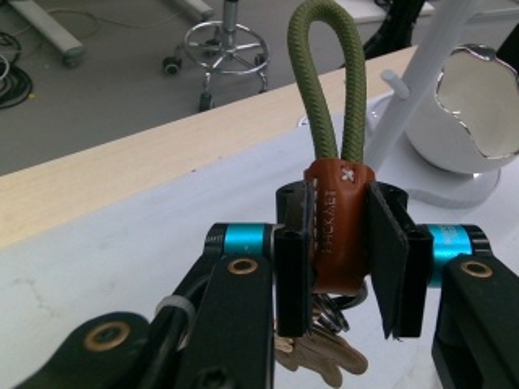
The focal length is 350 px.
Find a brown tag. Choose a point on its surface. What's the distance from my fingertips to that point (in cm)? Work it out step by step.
Where the fingertips would meet: pixel (335, 217), depth ≈ 11.4 cm
Brown tag: pixel (339, 177), depth ≈ 11.2 cm
Forward = object depth - fingertip depth = 11.2 - 11.4 = -0.2 cm
Right of the fingertips ≈ 0.1 cm
Down from the fingertips ≈ -1.3 cm
Total distance = √(forward² + right² + down²) = √((-0.2)² + 0.1² + (-1.3)²) = 1.3 cm
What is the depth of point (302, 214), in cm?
8.7
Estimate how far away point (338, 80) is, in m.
0.482
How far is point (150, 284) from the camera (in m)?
0.256
